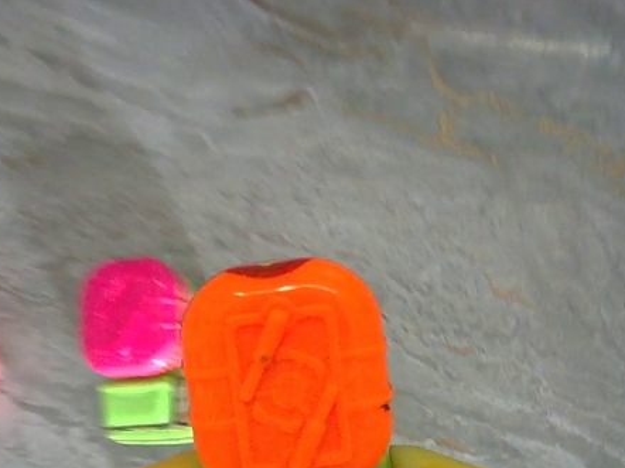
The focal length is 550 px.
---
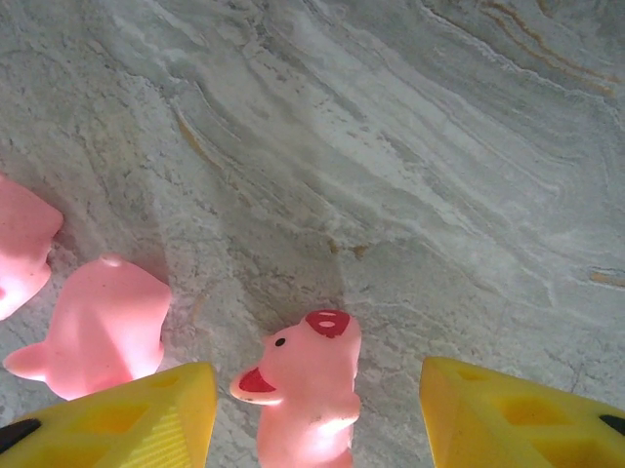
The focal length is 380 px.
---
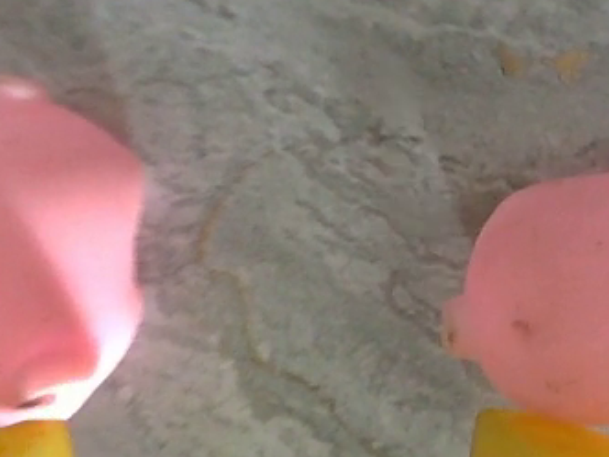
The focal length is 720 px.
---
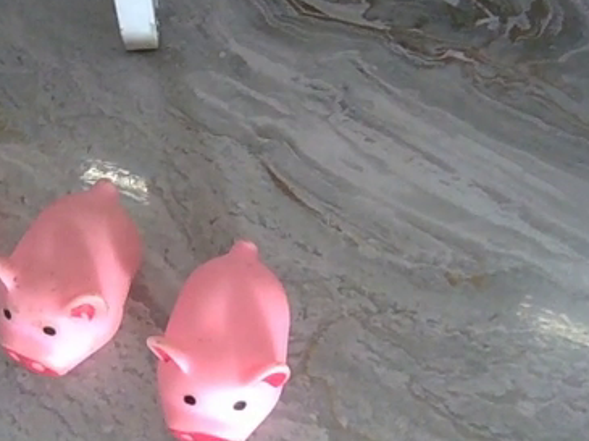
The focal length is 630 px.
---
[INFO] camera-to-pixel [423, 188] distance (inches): 8.0
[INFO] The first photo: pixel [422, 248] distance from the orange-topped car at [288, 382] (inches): 4.0
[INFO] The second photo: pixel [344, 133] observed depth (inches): 4.5
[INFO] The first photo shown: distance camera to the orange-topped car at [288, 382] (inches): 2.8
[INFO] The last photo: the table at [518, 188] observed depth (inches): 8.1
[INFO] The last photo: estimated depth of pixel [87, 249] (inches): 6.0
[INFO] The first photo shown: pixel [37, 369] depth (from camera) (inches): 6.4
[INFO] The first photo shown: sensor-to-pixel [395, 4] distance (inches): 6.9
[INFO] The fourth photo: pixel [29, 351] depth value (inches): 5.8
